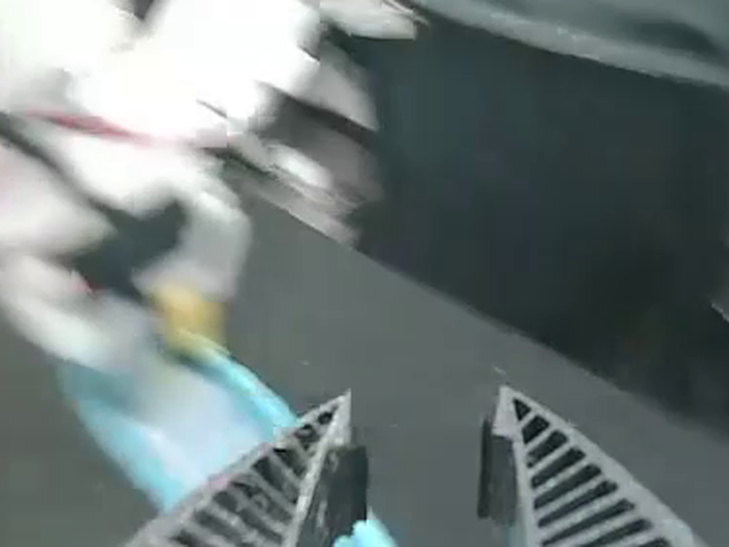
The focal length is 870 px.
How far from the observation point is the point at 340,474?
118 mm

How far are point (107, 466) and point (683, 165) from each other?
1.644 ft

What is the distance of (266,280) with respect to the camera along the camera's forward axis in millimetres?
611

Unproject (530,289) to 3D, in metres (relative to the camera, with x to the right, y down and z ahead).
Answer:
(0.164, 0.016, 0.855)

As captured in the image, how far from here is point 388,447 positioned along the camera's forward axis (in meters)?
0.477

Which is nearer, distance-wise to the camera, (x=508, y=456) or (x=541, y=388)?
(x=508, y=456)

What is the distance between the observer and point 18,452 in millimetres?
446

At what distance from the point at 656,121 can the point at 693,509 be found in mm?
355

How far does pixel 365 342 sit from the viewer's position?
560 millimetres

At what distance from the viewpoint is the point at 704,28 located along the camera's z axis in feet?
2.448

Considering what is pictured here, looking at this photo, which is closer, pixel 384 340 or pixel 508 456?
pixel 508 456

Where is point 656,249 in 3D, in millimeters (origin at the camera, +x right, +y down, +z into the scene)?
(260, -22, 757)

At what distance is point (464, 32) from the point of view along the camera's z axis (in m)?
0.792

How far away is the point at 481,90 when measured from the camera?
805mm

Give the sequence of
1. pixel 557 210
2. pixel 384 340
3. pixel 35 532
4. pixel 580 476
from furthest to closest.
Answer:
pixel 557 210, pixel 384 340, pixel 35 532, pixel 580 476

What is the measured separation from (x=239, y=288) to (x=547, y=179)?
333 mm

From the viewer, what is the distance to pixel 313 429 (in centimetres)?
11.8

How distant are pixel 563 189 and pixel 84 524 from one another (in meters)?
0.521

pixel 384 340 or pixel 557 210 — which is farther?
pixel 557 210

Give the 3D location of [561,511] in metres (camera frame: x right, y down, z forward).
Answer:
(0.023, 0.028, 0.100)

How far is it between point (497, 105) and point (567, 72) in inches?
3.39

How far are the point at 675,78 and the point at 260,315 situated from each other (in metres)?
0.375

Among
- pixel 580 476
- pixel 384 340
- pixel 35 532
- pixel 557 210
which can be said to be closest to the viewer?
pixel 580 476
